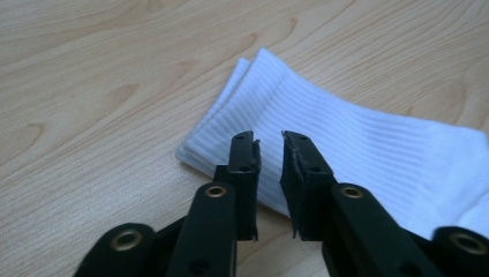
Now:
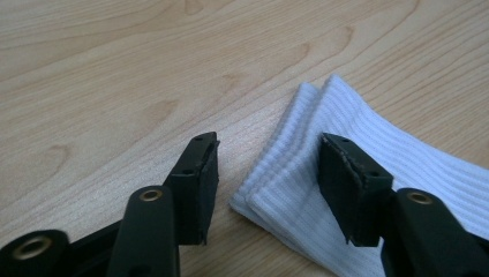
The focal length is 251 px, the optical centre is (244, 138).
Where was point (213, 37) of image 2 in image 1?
[172, 31]
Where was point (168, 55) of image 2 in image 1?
[131, 47]
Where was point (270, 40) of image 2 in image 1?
[222, 32]
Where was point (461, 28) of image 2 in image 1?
[394, 17]
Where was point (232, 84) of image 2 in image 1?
[186, 70]
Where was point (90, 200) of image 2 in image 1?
[61, 166]
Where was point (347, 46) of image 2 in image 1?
[290, 35]
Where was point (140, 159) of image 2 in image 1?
[104, 133]
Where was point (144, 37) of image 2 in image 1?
[111, 33]
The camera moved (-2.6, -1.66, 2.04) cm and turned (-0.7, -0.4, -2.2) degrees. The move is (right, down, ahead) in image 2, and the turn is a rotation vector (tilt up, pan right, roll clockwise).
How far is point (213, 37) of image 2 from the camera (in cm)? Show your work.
Match in image 1: (172, 31)
Lens distortion: small
With the camera's turn undone = (172, 31) rotated by (0.7, 0.4, 2.2) degrees = (178, 25)
Disparity in x = 178 - 213 = -35 px
Pixels from centre = 178 - 244 = -66 px
Depth = (focal length * move right - pixels from centre * move ahead) / disparity = (251 * (-2.6) - (-66) * 2.04) / (-35) = (-652.6 - (-134.64)) / (-35) = -517.96 / (-35) = 14.8 cm
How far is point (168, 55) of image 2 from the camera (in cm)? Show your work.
Match in image 1: (131, 47)
Lens distortion: small
With the camera's turn undone = (131, 47) rotated by (0.7, 0.4, 2.2) degrees = (136, 40)
Disparity in x = 136 - 168 = -32 px
Pixels from centre = 136 - 244 = -108 px
Depth = (focal length * move right - pixels from centre * move ahead) / disparity = (251 * (-2.6) - (-108) * 2.04) / (-32) = (-652.6 - (-220.32)) / (-32) = -432.28 / (-32) = 13.5 cm
